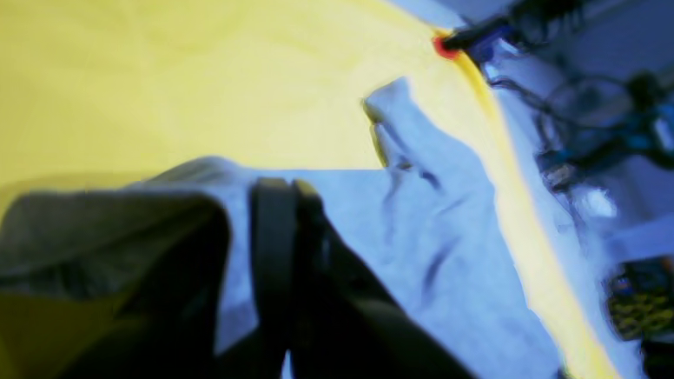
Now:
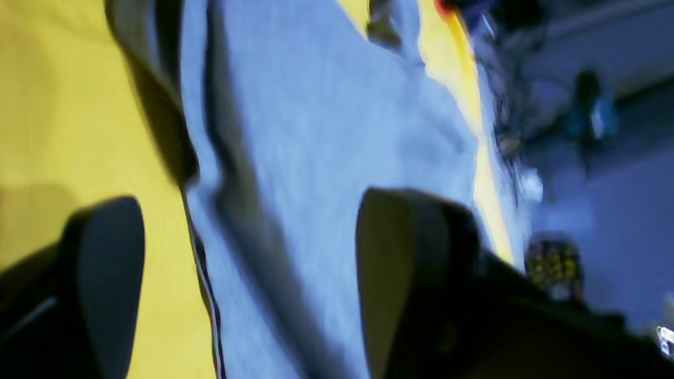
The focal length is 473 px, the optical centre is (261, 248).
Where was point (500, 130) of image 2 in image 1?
[544, 156]
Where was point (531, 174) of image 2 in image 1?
[597, 191]
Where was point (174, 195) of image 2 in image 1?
out of view
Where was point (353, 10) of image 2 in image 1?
[309, 154]
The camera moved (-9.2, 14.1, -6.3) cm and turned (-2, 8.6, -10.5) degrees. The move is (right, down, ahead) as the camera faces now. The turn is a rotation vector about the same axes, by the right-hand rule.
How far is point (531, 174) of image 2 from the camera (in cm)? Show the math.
Match in image 1: (597, 191)
Lens distortion: small
Corrected for the turn = (597, 191) rotated by (2, -8.6, 10.5) degrees = (506, 231)
Parallax in y = 231 − 174 = 57 px
Pixels from centre = 231 − 248 = -17 px
Depth = (focal length × move down − pixels from centre × move ahead) / parallax = (473 × 14.1 − (-17) × (-6.3)) / 57 = (6669.3 − 107.1) / 57 = 6562.2 / 57 = 115.1 cm
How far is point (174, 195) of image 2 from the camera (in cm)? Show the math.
Match in image 1: out of view, so can't triangulate
Estimated depth ≈ 20.8 cm
